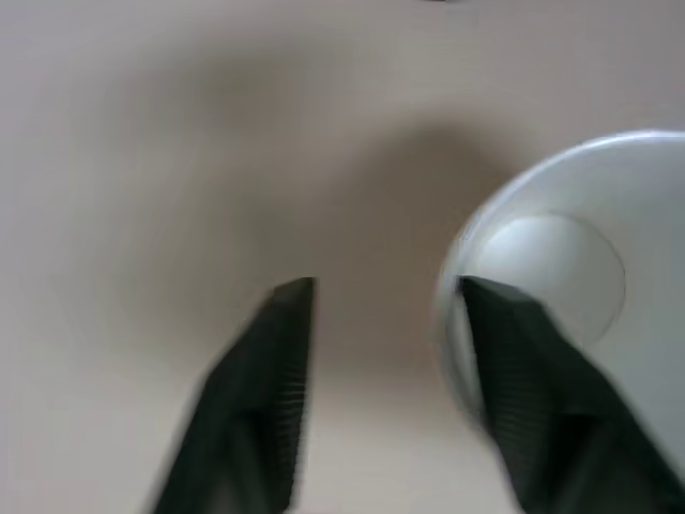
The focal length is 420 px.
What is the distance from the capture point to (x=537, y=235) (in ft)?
0.436

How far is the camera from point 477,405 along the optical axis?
88mm

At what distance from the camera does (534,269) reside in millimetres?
136

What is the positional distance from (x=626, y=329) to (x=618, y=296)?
1.1cm

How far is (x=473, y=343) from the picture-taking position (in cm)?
9.1

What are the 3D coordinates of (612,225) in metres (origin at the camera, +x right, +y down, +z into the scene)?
(0.080, -0.010, 0.124)

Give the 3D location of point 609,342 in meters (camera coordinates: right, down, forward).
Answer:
(0.084, 0.026, 0.131)

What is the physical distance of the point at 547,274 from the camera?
0.445ft

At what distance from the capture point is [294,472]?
77 mm

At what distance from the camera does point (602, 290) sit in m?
0.133

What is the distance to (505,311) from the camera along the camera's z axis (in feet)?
0.253

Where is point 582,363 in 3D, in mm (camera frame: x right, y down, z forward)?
(38, 17, 66)

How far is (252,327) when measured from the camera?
7.5cm
